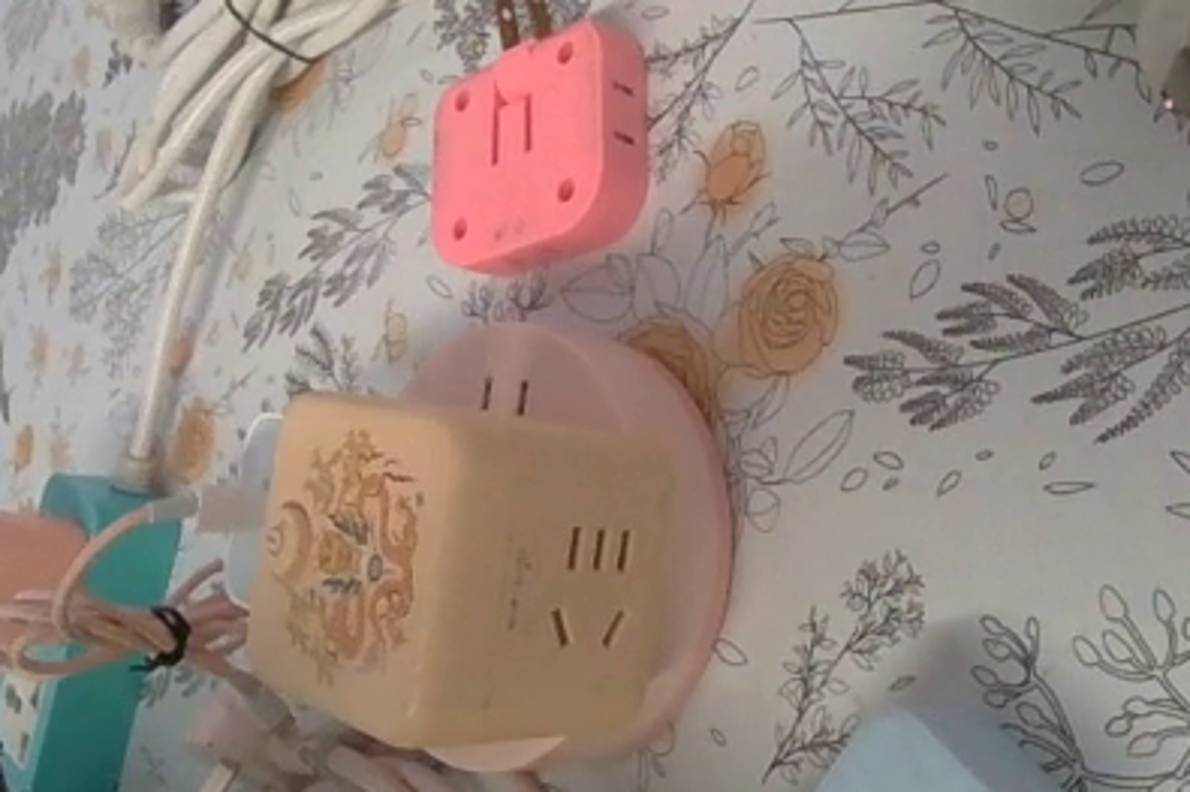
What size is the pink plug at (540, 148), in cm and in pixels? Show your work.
Actual size ≈ 5.8 cm
Opposite edges: (540, 37), (540, 266)
Size in the image = 266 − 37 = 229 px
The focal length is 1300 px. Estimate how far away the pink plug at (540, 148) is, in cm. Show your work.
Depth = focal length × actual size ÷ size in the image = 1300 × 5.8 ÷ 229 = 32.9 cm
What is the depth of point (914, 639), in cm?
24.5
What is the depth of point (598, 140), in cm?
30.6
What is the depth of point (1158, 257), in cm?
22.3
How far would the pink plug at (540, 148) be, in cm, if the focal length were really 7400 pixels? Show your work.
Depth = focal length × actual size ÷ size in the image = 7400 × 5.8 ÷ 229 = 187.4 cm
